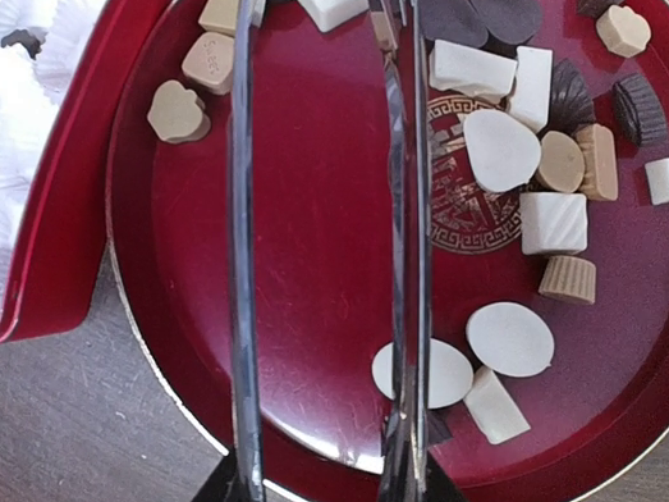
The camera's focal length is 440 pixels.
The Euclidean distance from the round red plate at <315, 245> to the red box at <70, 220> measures 103 mm.
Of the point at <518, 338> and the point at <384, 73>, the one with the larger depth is the point at <384, 73>.
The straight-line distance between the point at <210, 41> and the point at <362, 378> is 162 mm.
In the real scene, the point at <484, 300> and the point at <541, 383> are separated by 48 mm, point to point.
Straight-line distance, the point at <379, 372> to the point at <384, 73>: 127 mm.
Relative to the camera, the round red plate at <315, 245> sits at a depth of 180 mm.
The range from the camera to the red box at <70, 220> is 155 mm.
